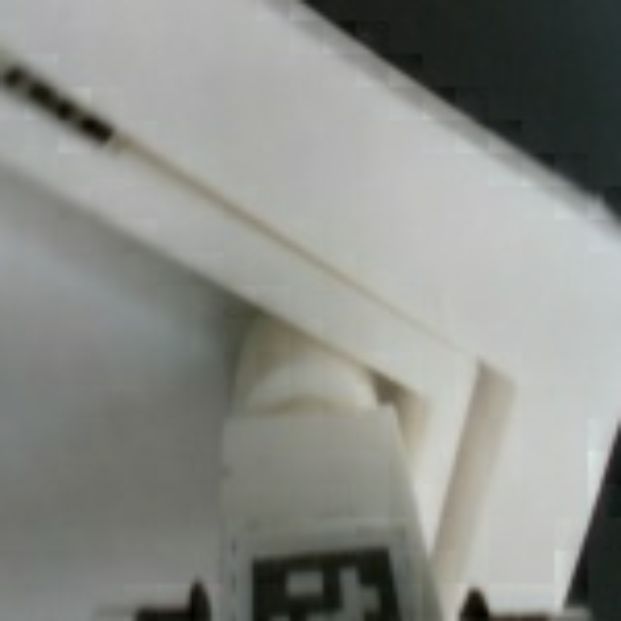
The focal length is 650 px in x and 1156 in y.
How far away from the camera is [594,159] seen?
14.0 cm

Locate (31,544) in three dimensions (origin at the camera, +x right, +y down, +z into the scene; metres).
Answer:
(-0.064, 0.030, 0.150)

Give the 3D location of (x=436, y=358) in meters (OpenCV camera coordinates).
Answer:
(0.022, 0.005, 0.117)

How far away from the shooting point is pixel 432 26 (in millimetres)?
134

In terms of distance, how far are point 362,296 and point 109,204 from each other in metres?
0.04

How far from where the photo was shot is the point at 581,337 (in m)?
0.12

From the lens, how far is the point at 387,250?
0.369 feet

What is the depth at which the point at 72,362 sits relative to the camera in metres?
0.14

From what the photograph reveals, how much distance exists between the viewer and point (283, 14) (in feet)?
0.35

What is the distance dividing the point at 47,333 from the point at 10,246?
13 mm

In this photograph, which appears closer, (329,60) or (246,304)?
(329,60)

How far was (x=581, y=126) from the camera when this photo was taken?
0.14 meters

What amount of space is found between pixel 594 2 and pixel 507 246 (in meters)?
0.04

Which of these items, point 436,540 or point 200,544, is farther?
point 200,544

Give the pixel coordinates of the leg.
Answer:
(324, 540)

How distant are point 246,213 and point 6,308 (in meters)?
0.06

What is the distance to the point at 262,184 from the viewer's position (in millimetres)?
110
